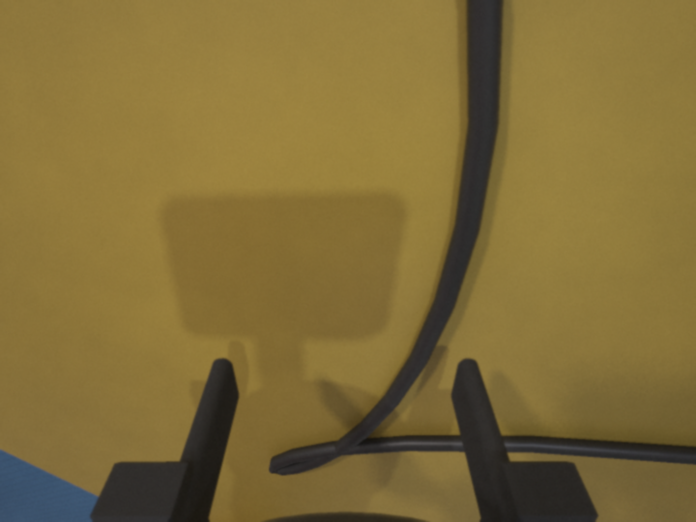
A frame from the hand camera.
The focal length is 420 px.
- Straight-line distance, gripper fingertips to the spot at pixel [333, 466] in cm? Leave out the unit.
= 12.3
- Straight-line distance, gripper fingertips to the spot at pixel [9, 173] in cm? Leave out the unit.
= 11.8
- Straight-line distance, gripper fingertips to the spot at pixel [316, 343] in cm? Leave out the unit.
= 3.3
